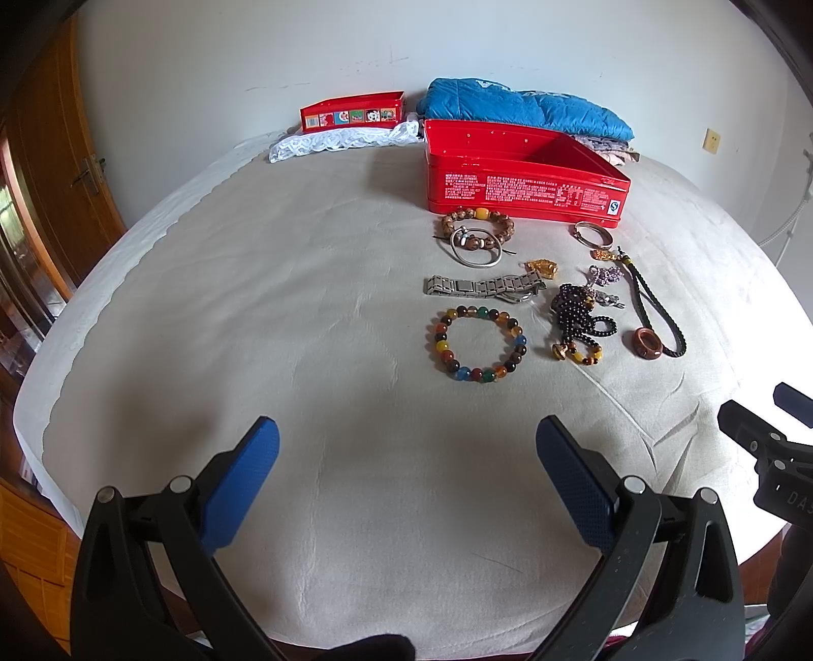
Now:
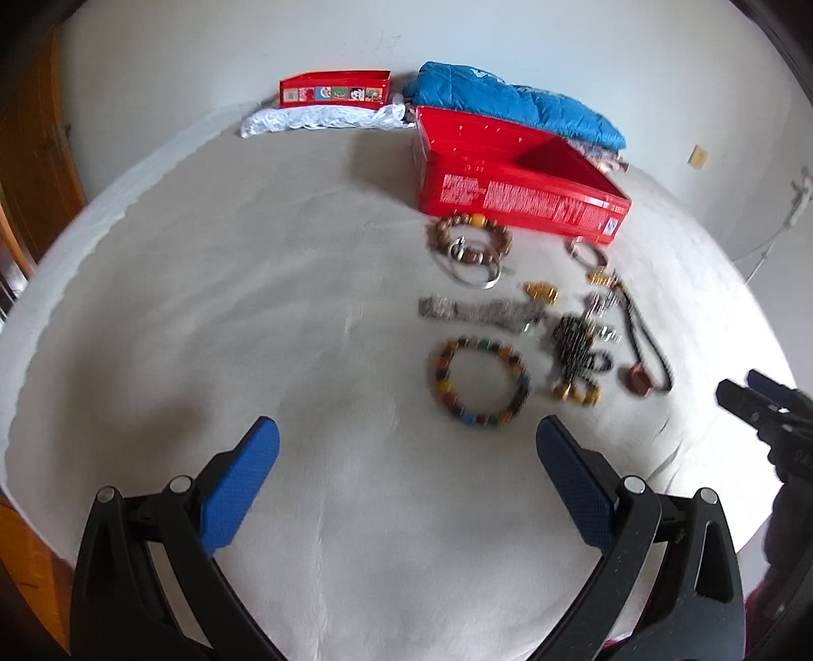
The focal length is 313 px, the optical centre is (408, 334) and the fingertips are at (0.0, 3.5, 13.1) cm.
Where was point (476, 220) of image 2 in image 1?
[481, 213]
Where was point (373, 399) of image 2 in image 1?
[376, 360]
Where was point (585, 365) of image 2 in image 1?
[586, 328]
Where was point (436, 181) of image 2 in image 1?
[439, 181]
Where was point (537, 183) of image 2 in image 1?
[535, 173]
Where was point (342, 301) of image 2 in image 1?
[354, 285]
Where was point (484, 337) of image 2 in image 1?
[482, 306]
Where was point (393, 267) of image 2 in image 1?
[402, 256]
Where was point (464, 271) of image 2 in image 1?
[467, 255]
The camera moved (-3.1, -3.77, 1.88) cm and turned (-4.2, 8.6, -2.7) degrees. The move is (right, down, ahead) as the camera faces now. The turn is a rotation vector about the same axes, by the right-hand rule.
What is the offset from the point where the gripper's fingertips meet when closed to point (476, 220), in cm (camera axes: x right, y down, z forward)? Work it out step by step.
Same point in image 1: (481, 213)
Lens distortion: small
Without the rotation = (481, 213) rotated by (4.2, -8.6, 2.7) degrees = (440, 192)
Disparity in x = 440 - 476 = -36 px
Pixels from centre = 440 - 408 = 32 px
Depth = (focal length · move right - pixels from centre · move ahead) / disparity = (313 · (-3.1) - 32 · 1.88) / (-36) = (-970.3 - 60.16) / (-36) = -1030.46 / (-36) = 28.6 cm
Right of the camera ≈ 6.7 cm
Down from the camera ≈ -11.1 cm
From the fingertips = (right, down, depth) - fingertips = (6.7, -11.1, 28.6) - (0.0, 3.5, 13.1) = (6.7, -14.6, 15.5) cm
Between the fingers? no
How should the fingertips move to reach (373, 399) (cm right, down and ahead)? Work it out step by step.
Same point in image 1: (376, 360)
Lens distortion: small
Without the rotation = (376, 360) rotated by (4.2, -8.6, 2.7) degrees = (327, 335)
Disparity in y = 335 - 399 = -64 px
Pixels from centre = 335 - 334 = 1 px
Depth = (focal length · move down - pixels from centre · move ahead) / disparity = (313 · (-3.77) - 1 · 1.88) / (-64) = (-1180.01 - 1.88) / (-64) = -1181.89 / (-64) = 18.5 cm
Right of the camera = (x - centre x) · depth / focal length = (373 - 408) · 18.5 / 313 = -2.1 cm
Down from the camera = (y - centre y) · depth / focal length = (399 - 334) · 18.5 / 313 = 3.8 cm
From the fingertips = (right, down, depth) - fingertips = (-2.1, 3.8, 18.5) - (0.0, 3.5, 13.1) = (-2.1, 0.3, 5.4) cm
Between the fingers? no
